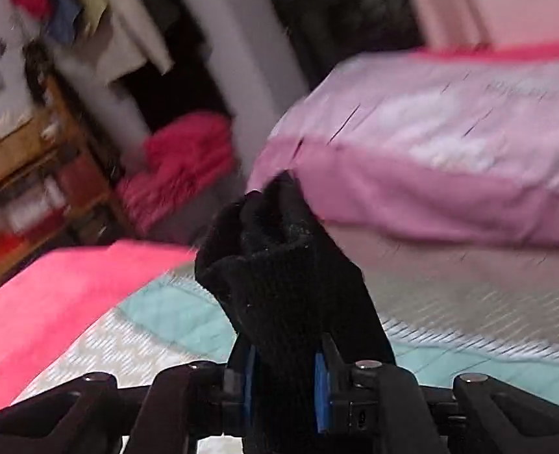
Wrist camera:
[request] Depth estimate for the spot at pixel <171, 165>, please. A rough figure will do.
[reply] roughly 2.1 m
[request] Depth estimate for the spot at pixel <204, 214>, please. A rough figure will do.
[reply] roughly 2.3 m
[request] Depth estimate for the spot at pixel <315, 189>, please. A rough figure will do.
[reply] roughly 1.1 m
